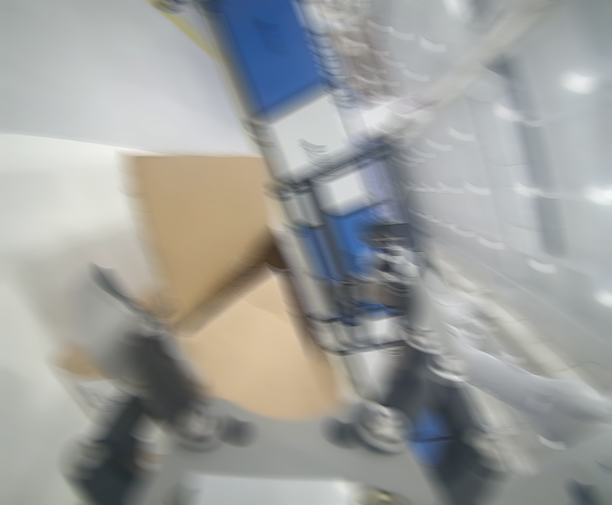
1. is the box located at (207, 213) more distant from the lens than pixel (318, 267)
no
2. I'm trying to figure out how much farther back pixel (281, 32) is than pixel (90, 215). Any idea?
Roughly 2.42 metres farther from the camera.
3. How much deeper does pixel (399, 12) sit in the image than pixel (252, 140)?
1.57 metres behind.
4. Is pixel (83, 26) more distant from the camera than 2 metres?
no
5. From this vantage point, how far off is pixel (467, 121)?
4.82 metres, roughly.
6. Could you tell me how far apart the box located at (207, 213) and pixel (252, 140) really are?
Roughly 3.07 metres in a straight line.
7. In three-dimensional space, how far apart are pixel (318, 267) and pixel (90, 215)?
The distance is about 3.18 metres.
